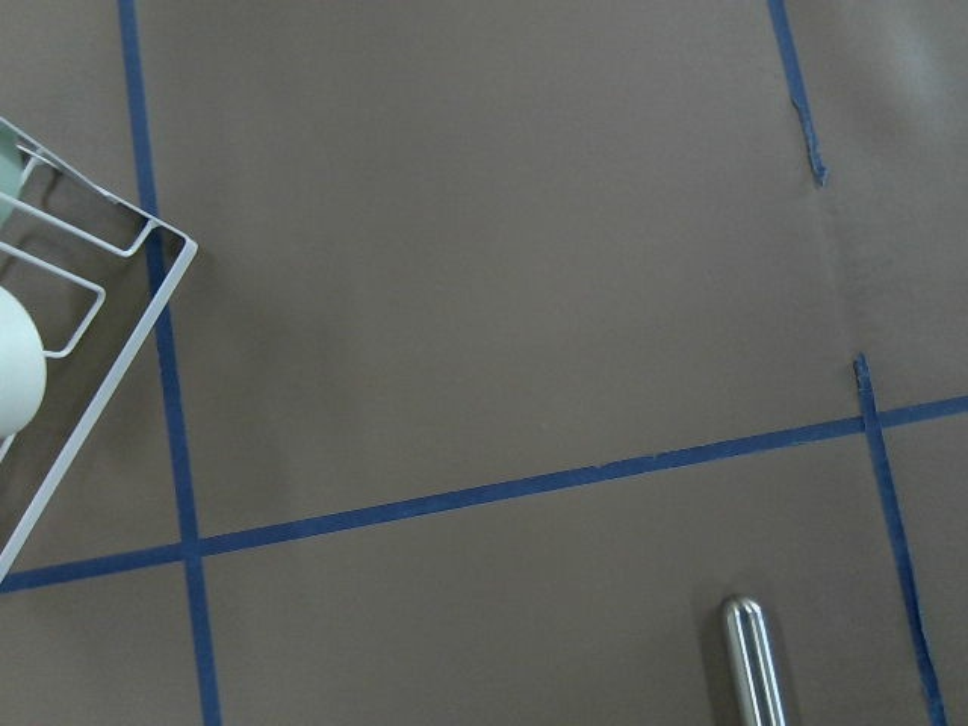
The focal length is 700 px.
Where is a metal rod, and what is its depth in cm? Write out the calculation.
Location: (747, 636)
Opposite edges: (731, 666), (772, 658)
Size in the image = √((772 - 731)² + (666 - 658)²) = 42 px
Physical size ≈ 2.4 cm
Distance = focal length · physical size / size in the image = 700 · 2.4 / 42 = 40.0 cm
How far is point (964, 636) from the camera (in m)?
0.407
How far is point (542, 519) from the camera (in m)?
0.404
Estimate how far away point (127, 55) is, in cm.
42.3
